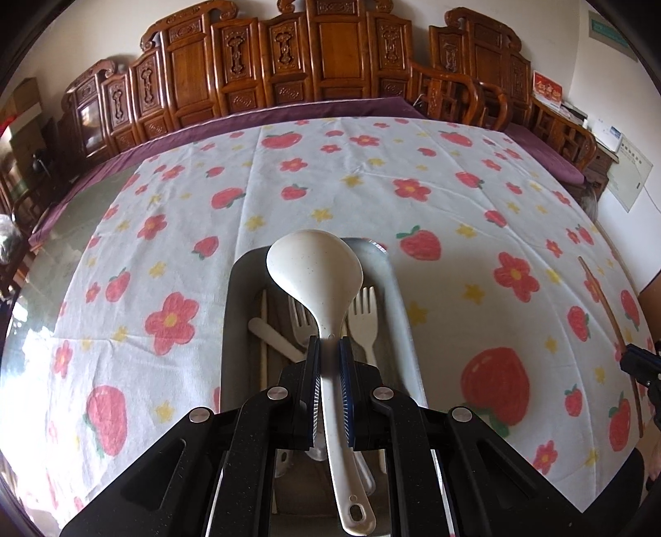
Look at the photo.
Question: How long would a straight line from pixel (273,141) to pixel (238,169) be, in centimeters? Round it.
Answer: roughly 11 centimeters

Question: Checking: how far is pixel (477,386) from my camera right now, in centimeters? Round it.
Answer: It's 18 centimeters away.

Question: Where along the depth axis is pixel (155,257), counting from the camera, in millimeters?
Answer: 273 millimeters from the camera.

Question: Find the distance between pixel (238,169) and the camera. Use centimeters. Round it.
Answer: Around 38 centimeters.

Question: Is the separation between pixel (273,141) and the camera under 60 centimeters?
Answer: Yes

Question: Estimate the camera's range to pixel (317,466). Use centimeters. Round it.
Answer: Roughly 15 centimeters from the viewpoint.

